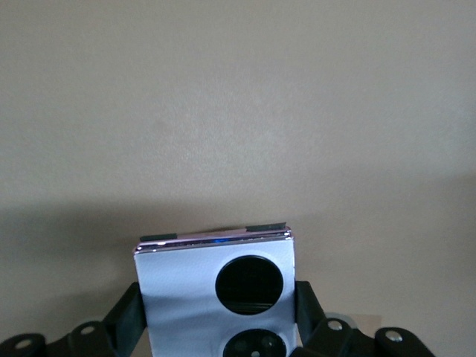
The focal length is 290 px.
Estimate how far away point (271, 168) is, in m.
0.189
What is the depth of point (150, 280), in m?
0.134
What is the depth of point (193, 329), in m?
0.139
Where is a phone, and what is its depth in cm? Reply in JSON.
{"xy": [217, 289], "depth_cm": 13.6}
